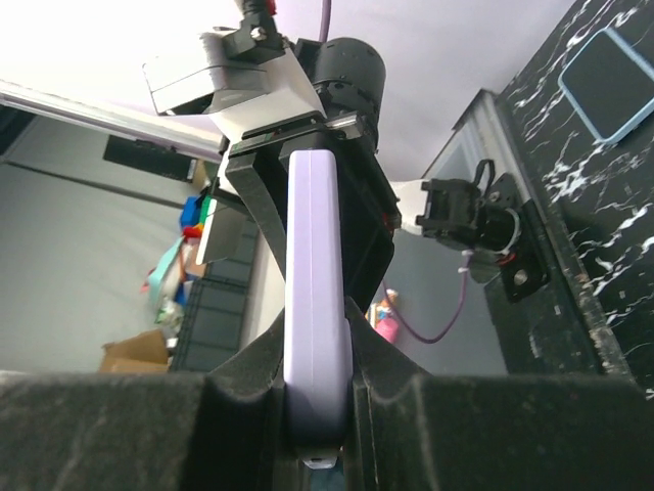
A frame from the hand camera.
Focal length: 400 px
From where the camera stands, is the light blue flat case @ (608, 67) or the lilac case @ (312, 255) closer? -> the lilac case
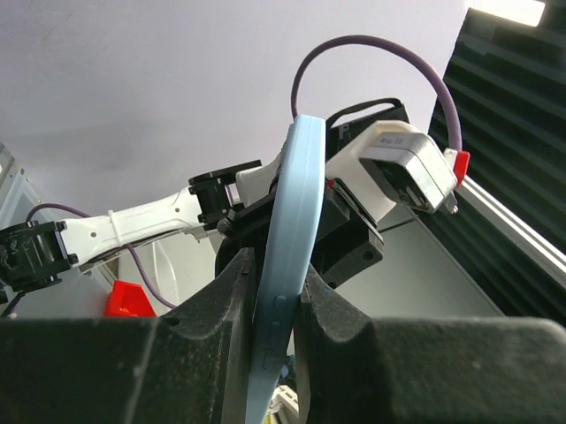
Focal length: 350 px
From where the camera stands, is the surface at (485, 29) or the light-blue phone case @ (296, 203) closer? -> the light-blue phone case @ (296, 203)
